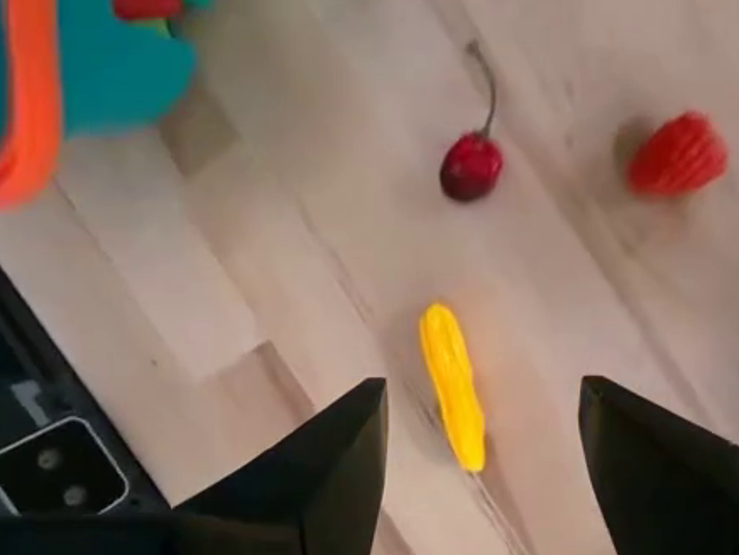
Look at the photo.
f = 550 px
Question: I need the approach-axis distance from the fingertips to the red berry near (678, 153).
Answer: 0.073 meters

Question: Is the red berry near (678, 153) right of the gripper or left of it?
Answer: right

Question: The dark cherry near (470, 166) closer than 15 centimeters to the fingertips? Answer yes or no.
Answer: yes

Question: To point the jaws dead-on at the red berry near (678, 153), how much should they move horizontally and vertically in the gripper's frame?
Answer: right 0.061 meters, up 0.041 meters

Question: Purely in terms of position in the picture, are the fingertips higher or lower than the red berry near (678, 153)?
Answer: lower

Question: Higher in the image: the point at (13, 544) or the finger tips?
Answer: the finger tips

